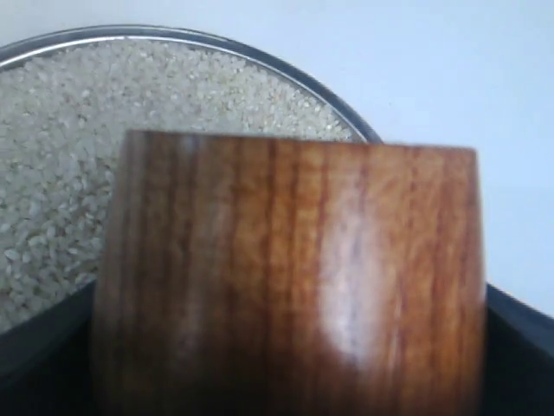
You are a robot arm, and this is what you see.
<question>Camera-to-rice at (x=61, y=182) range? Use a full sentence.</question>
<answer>From the viewpoint of this photo, the rice at (x=61, y=182) is 15.4 cm away.</answer>
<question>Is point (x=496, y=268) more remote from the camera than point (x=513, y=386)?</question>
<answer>Yes</answer>
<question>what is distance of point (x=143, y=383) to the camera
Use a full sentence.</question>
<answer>From the viewpoint of this photo, point (x=143, y=383) is 6.7 cm away.</answer>
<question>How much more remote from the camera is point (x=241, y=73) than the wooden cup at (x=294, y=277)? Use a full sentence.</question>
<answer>From the viewpoint, point (x=241, y=73) is farther than the wooden cup at (x=294, y=277) by approximately 13.2 cm.</answer>
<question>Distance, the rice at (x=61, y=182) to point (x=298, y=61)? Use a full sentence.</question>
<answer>A string stretched from the rice at (x=61, y=182) to point (x=298, y=61) would measure 15.0 cm.</answer>
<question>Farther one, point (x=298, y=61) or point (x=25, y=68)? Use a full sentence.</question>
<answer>Comparing how far point (x=298, y=61) and point (x=25, y=68) are from the camera, the farther is point (x=298, y=61).</answer>
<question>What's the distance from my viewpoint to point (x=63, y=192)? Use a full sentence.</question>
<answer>The picture puts point (x=63, y=192) at a depth of 15.3 cm.</answer>
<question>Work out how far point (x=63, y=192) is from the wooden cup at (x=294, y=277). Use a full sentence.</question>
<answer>The Euclidean distance from point (x=63, y=192) to the wooden cup at (x=294, y=277) measures 12.0 cm.</answer>
